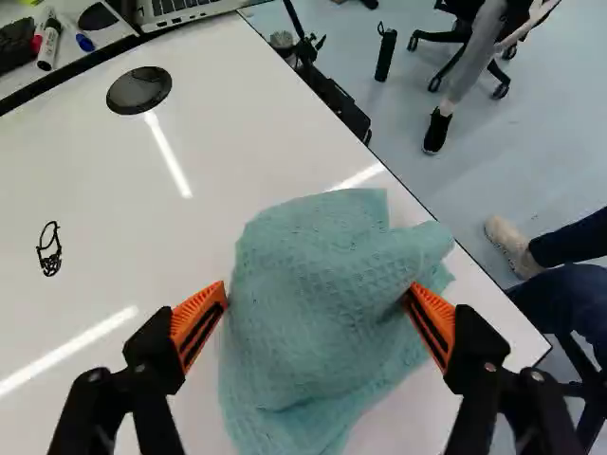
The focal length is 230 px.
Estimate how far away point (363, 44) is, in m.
1.481
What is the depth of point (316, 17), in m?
1.585
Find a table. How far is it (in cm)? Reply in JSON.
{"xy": [124, 227], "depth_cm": 23.5}
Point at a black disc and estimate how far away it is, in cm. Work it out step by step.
Location: (139, 90)
Opposite edges: (110, 109), (167, 71)
Size in the image = √((167 - 110)² + (109 - 71)²) = 69 px
Physical size ≈ 9.1 cm
Distance from the camera = focal length · physical size / size in the image = 230 · 9.1 / 69 = 30.3 cm
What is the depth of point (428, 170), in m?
1.157
